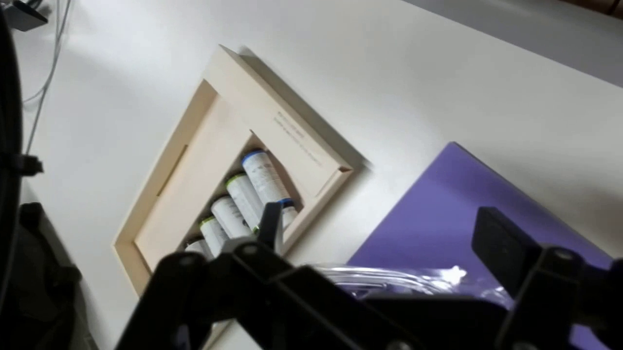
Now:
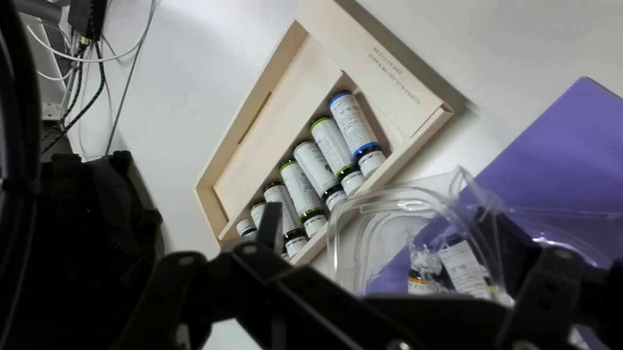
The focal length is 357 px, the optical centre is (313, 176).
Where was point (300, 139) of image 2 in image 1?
[217, 194]
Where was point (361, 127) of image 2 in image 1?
[273, 185]
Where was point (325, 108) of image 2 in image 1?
[239, 165]
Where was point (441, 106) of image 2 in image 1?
[339, 168]
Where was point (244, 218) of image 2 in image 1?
hidden
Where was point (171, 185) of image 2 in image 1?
[89, 240]
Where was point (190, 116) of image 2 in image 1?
[105, 166]
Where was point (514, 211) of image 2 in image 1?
[408, 259]
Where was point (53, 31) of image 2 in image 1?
out of view
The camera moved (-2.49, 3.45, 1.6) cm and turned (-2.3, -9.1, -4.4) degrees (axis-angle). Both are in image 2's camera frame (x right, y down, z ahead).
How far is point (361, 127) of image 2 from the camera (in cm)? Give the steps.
In image 1: (273, 185)
Lens distortion: small
With the camera's turn undone = (273, 185) rotated by (2.3, 9.1, 4.4) degrees = (330, 170)
Parallax in y = 170 - 127 = 43 px
Pixels from centre = 170 - 176 = -6 px
Depth = (focal length * move down - pixels from centre * move ahead) / parallax = (357 * 3.45 - (-6) * 1.6) / 43 = (1231.65 - (-9.6)) / 43 = 1241.25 / 43 = 28.9 cm
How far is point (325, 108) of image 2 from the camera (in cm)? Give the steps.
In image 1: (239, 165)
Lens distortion: small
With the camera's turn undone = (239, 165) rotated by (2.3, 9.1, 4.4) degrees = (298, 148)
Parallax in y = 148 - 108 = 40 px
Pixels from centre = 148 - 176 = -28 px
Depth = (focal length * move down - pixels from centre * move ahead) / parallax = (357 * 3.45 - (-28) * 1.6) / 40 = (1231.65 - (-44.8)) / 40 = 1276.45 / 40 = 31.9 cm
